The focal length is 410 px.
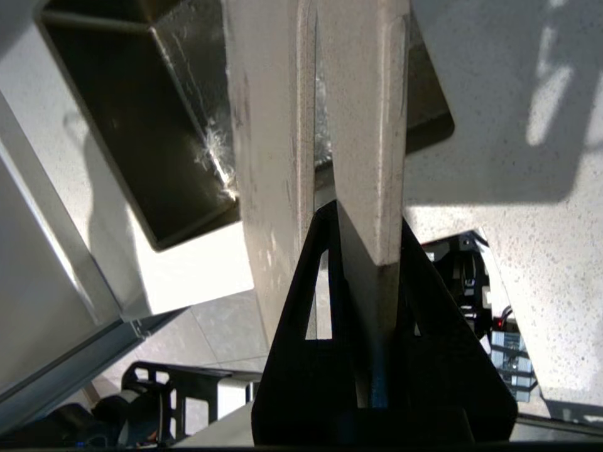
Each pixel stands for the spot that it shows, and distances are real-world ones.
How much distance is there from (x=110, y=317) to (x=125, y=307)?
36 mm

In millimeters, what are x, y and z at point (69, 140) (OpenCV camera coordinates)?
(-382, -142, 675)

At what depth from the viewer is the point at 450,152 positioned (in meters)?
0.424

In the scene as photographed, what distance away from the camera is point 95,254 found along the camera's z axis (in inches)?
29.49

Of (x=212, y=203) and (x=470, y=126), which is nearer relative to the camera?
(x=470, y=126)

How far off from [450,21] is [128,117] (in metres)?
0.533

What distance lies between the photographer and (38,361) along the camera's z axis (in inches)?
26.73

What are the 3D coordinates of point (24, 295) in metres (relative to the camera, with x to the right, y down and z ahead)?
(-0.454, 0.114, 0.672)

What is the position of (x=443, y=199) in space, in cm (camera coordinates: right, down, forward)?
(16.0, -3.0, 44.2)

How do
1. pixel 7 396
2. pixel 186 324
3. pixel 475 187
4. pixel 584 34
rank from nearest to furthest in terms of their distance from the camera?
pixel 584 34, pixel 475 187, pixel 7 396, pixel 186 324

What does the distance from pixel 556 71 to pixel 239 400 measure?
60.2cm

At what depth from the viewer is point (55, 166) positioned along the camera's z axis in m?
0.716

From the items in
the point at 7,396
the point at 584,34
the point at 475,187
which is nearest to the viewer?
the point at 584,34

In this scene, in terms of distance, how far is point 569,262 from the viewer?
0.403m

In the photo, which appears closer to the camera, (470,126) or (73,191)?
(470,126)

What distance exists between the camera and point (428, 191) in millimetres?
447

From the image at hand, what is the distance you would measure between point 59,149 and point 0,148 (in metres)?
0.105

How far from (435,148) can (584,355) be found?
0.283 m

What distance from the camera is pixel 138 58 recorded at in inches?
28.95

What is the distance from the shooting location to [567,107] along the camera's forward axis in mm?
364

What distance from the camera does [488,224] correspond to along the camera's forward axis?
42.8 centimetres

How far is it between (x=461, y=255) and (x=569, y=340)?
739mm

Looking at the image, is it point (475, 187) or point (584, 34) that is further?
point (475, 187)
